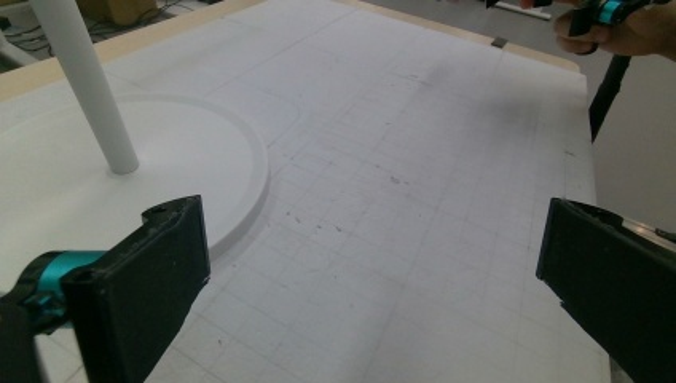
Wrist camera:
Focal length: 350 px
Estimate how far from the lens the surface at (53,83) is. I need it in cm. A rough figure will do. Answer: Roughly 34 cm.
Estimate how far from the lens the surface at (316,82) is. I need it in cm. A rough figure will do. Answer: Roughly 40 cm.
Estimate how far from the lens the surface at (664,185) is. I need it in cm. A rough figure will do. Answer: Roughly 142 cm.
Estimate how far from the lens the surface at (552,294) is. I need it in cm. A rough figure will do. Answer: Roughly 23 cm.
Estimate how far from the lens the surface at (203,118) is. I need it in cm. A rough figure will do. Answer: Roughly 31 cm.
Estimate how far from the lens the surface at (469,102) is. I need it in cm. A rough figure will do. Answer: Roughly 40 cm.
